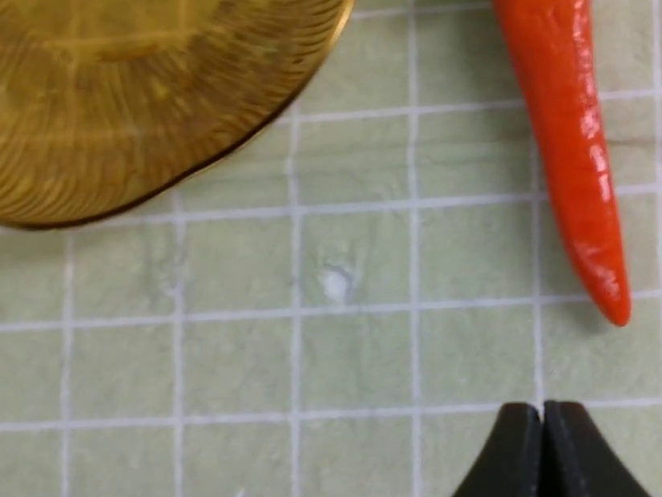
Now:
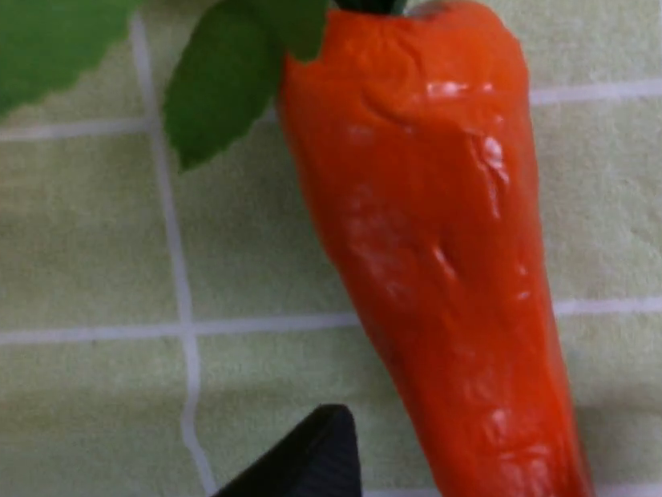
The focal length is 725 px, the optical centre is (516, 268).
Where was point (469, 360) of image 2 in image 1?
[557, 69]
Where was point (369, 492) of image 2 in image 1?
[500, 194]
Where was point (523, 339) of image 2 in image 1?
[580, 60]
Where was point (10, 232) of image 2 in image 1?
[332, 65]
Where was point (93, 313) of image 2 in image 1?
[368, 103]
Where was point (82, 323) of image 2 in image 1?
[362, 107]
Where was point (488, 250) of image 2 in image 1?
[566, 19]
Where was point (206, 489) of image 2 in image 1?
[416, 190]
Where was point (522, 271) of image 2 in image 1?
[580, 31]
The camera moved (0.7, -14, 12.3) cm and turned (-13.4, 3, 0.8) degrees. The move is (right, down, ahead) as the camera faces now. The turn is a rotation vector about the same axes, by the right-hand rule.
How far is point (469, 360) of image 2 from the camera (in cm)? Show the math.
In image 1: (557, 69)
Lens distortion: small
Corrected for the turn = (557, 69) rotated by (13.4, -3, -0.8) degrees = (517, -130)
Shift in y = -130 − 360 = -490 px
Pixels from centre = -130 − 268 = -398 px
Depth = (focal length × move down − pixels from centre × move ahead) / shift = (725 × (-14) − (-398) × 12.3) / (-490) = (-10150 − (-4895.4)) / (-490) = -5254.6 / (-490) = 10.7 cm
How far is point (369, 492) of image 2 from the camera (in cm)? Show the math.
In image 1: (500, 194)
Lens distortion: small
Corrected for the turn = (500, 194) rotated by (13.4, -3, -0.8) degrees = (458, 15)
Shift in y = 15 − 492 = -477 px
Pixels from centre = 15 − 268 = -253 px
Depth = (focal length × move down − pixels from centre × move ahead) / shift = (725 × (-14) − (-253) × 12.3) / (-477) = (-10150 − (-3111.9)) / (-477) = -7038.1 / (-477) = 14.8 cm
